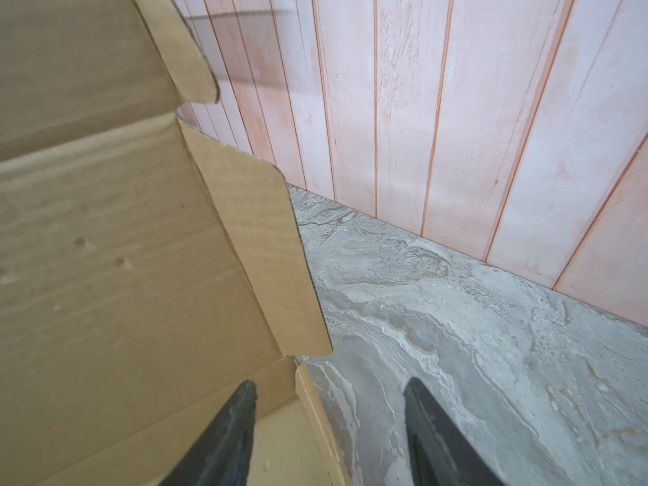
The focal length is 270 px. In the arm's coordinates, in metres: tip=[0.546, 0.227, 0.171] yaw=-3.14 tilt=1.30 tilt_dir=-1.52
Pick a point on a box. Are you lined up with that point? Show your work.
Box: at (114, 377)
Going straight down, the gripper lands at: (360, 478)
Gap right in the picture ≈ -0.122 m
Gap up in the picture ≈ 0.026 m
Picture right, in the arm's axes = (cos(yaw), sin(yaw)) = (cos(-3.14), sin(-3.14)) = (-1.000, -0.002)
Picture up, in the arm's axes = (-sin(yaw), cos(yaw)) = (0.002, -1.000)
Move = gap right × picture right + gap up × picture up = -0.122 × (-1.000, -0.002) + 0.026 × (0.002, -1.000) = (0.122, -0.026) m
Goal = tip + move = (0.546, 0.227) + (0.122, -0.026) = (0.668, 0.201) m
Distance to move = √(0.122² + (-0.026)²) = 0.125 m
Lined up (within 0.02 m)? 0.125 ≥ 0.02, so no
